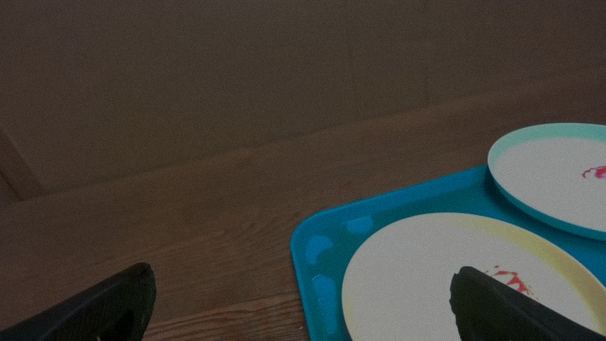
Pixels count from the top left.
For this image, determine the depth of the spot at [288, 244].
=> 0.350 meters
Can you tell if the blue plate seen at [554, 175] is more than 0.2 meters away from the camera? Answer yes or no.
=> yes
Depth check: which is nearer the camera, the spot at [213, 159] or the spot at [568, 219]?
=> the spot at [568, 219]
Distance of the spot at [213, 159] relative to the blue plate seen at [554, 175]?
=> 0.516 meters
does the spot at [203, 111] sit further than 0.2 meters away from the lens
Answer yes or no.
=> yes
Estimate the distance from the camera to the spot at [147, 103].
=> 0.555 meters
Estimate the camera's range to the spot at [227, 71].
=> 0.549 meters
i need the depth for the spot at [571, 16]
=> 0.588 meters
